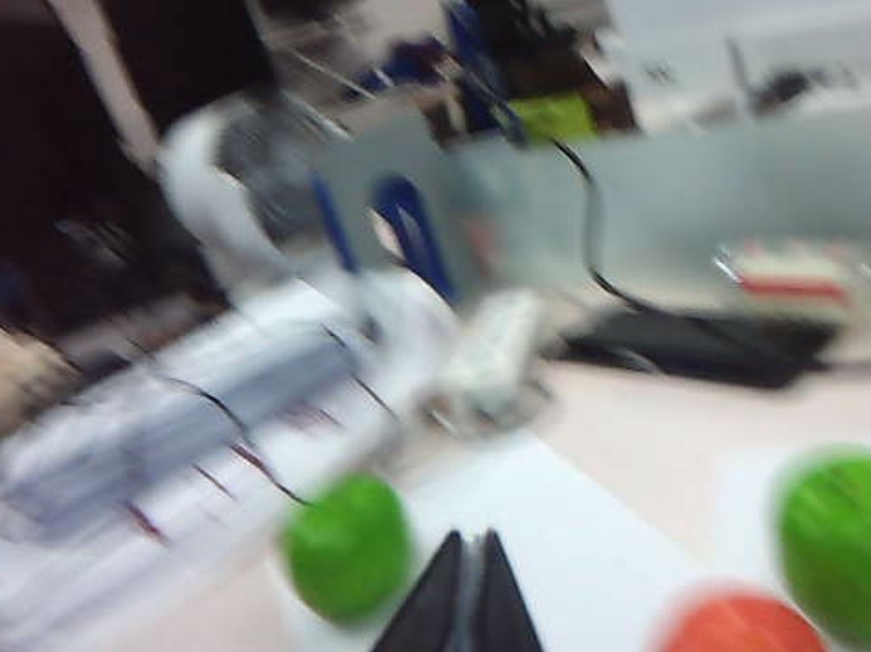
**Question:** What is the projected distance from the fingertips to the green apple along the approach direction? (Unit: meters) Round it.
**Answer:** 0.25 m

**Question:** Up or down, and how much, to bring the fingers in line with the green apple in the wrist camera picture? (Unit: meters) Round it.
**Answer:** Down 0.34 m

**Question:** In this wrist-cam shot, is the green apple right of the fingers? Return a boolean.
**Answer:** False

